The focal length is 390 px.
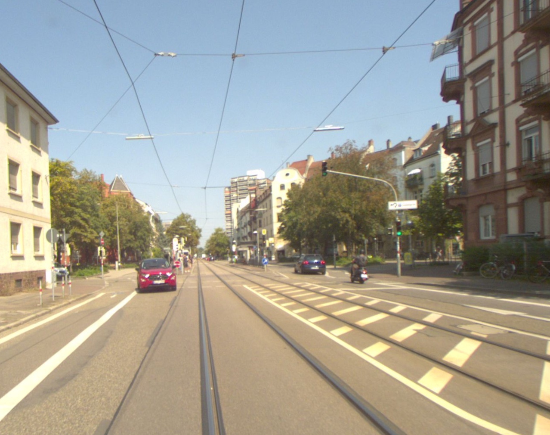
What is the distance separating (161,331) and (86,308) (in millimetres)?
6602

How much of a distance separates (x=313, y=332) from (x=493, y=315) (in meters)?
4.93

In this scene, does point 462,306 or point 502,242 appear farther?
point 502,242

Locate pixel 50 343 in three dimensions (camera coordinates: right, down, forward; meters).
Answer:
(-4.59, 2.53, 6.98)

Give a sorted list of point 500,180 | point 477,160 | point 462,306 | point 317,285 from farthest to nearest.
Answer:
point 477,160 > point 500,180 > point 317,285 > point 462,306

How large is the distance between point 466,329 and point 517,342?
122cm

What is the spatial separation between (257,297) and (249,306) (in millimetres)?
2727

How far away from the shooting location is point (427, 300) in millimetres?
14362

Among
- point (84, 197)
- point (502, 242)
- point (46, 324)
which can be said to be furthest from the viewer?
point (84, 197)

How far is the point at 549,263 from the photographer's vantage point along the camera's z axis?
16935mm

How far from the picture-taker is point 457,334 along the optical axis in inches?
337

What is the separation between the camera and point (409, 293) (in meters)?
17.1

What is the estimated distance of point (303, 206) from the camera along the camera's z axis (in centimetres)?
5638

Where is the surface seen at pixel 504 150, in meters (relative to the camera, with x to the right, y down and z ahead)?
(11.90, -3.38, 25.66)

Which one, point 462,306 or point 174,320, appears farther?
point 462,306

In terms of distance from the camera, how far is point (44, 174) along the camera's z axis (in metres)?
20.8

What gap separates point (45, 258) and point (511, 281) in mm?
22456

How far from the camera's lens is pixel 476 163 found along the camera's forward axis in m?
27.8

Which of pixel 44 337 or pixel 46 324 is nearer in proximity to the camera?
pixel 44 337

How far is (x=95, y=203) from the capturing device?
162ft

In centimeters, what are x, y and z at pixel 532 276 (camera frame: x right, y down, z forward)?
(874, 224, 1630)

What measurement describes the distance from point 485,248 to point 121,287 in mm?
22011

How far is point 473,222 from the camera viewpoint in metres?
27.9
